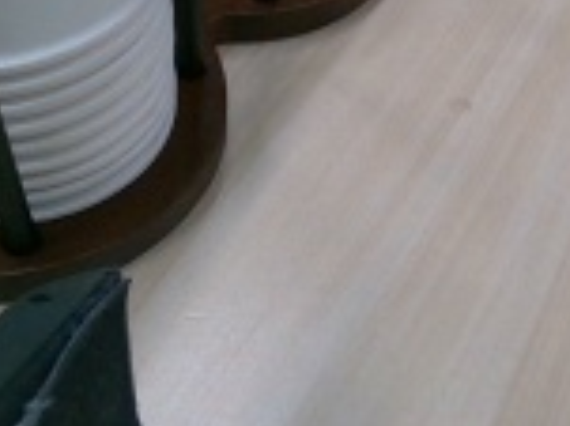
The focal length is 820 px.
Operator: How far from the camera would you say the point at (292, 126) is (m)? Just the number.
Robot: 0.222
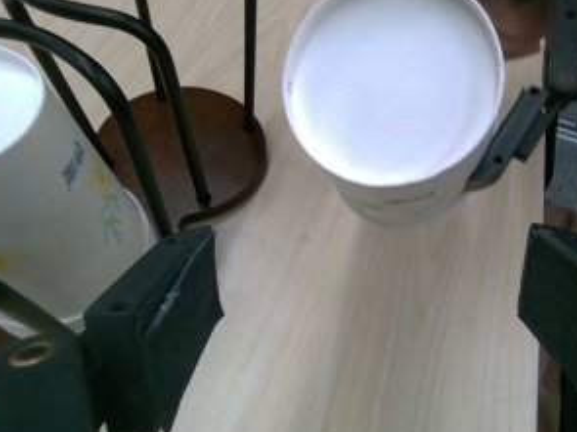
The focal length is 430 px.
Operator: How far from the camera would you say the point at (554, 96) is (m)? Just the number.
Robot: 0.143
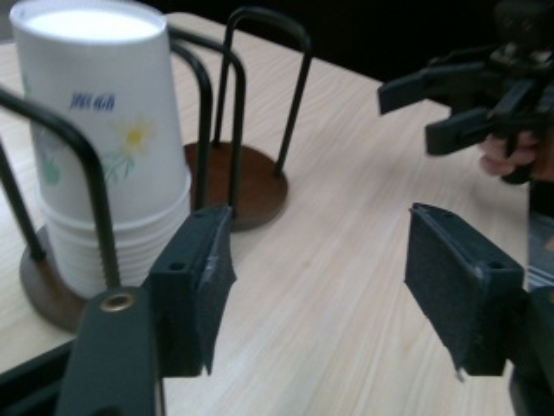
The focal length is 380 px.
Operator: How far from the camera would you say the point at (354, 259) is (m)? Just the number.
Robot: 0.273
